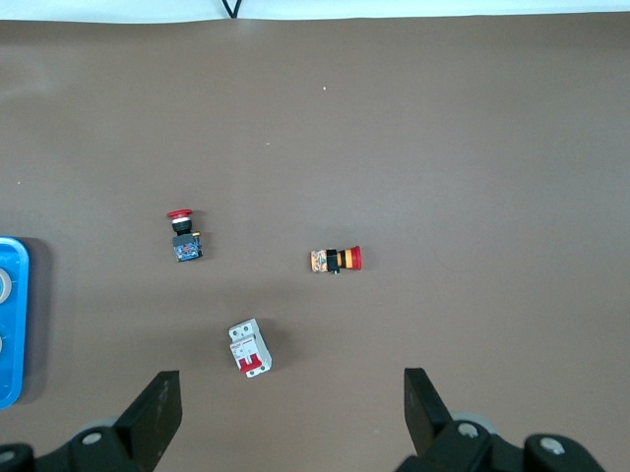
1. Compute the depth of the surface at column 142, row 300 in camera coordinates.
60.8cm.
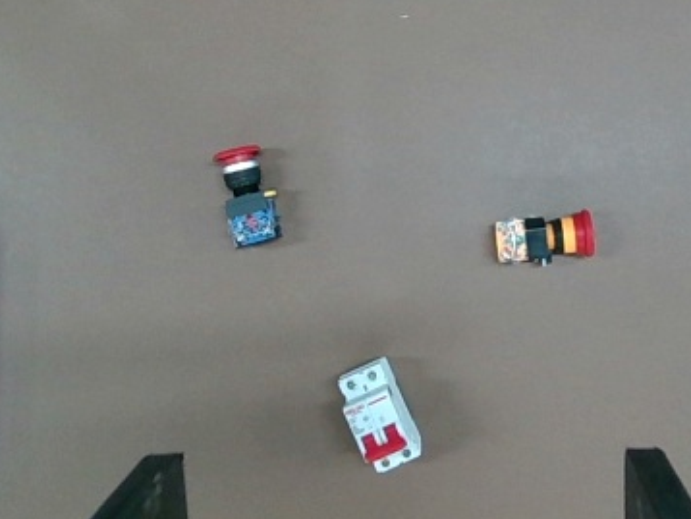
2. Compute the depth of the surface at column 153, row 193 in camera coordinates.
64.3cm.
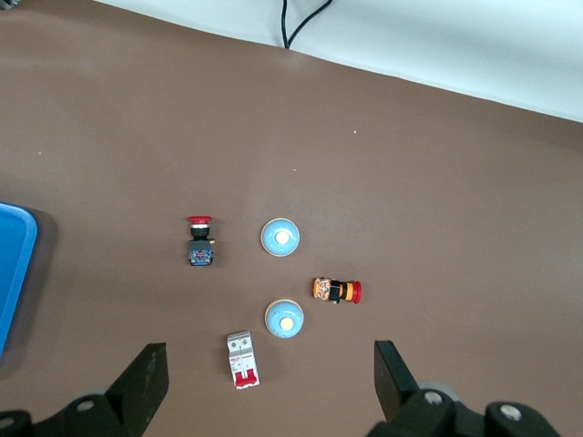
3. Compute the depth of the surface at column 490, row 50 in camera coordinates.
61.2cm.
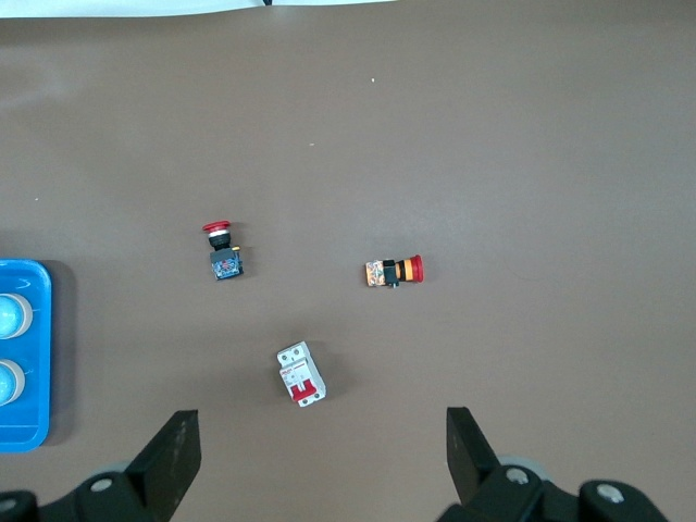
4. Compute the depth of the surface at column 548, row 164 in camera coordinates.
60.2cm.
